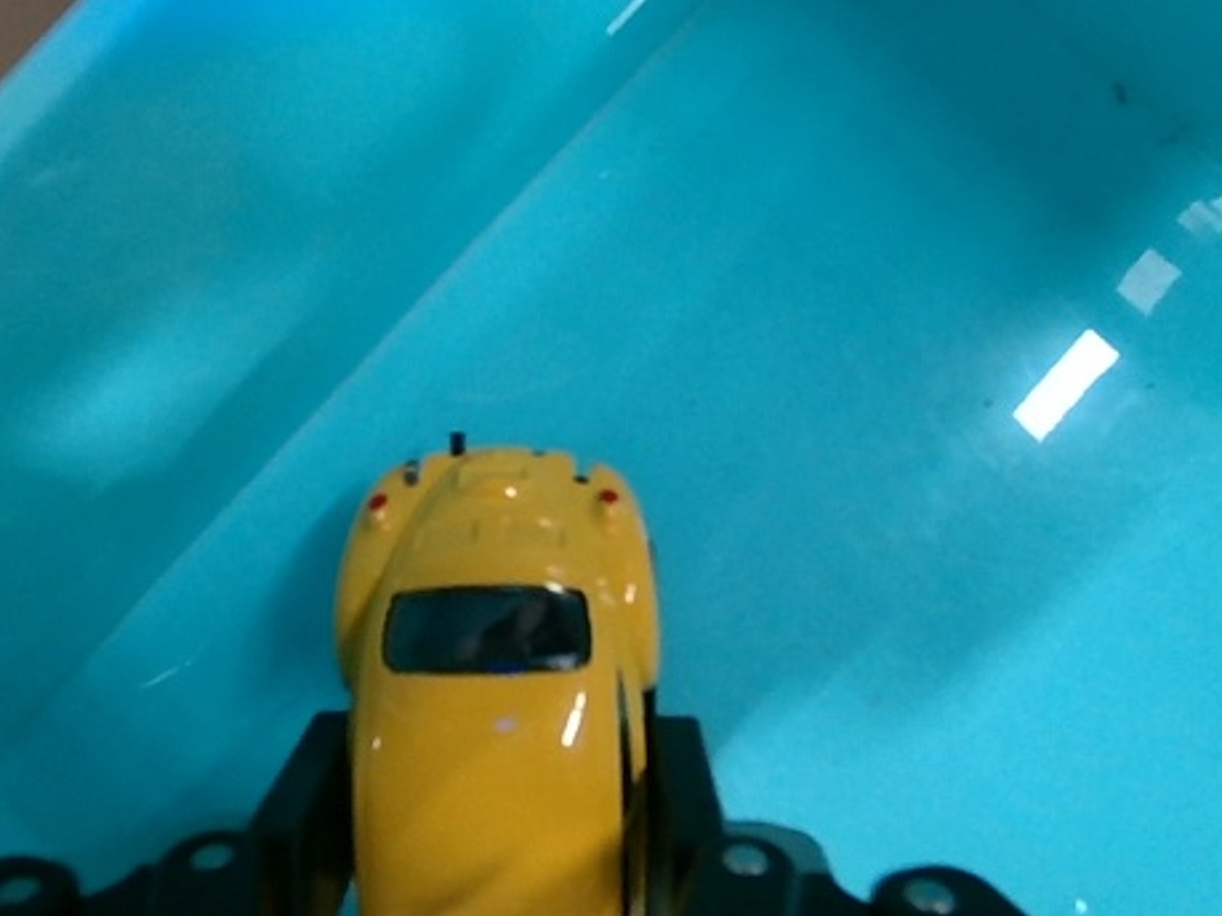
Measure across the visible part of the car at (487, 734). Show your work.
Actual span ≈ 4.0 cm
Opposite edges: (346, 741), (652, 728)
Span in pixels = √((652 - 346)² + (741 - 728)²) = 306 px
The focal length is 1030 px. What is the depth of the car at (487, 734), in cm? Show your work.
Distance = focal length × actual span / span in pixels = 1030 × 4.0 / 306 = 13.5 cm
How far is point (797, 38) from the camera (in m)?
0.18
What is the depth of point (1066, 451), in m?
0.17
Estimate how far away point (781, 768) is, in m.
0.17
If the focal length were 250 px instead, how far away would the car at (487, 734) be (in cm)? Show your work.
Distance = focal length × actual span / span in pixels = 250 × 4.0 / 306 = 3.3 cm
